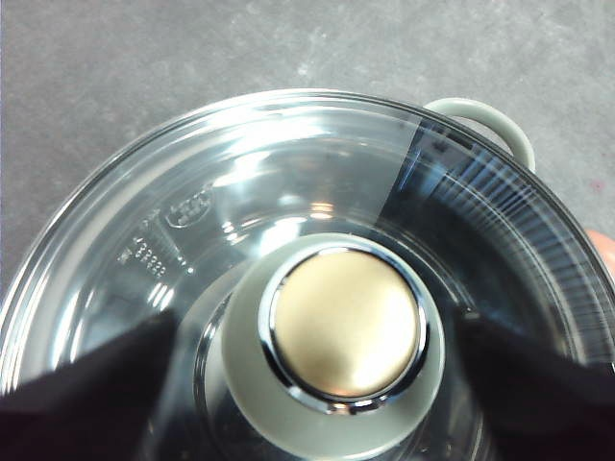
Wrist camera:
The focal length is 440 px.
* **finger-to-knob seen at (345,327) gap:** 0.7in
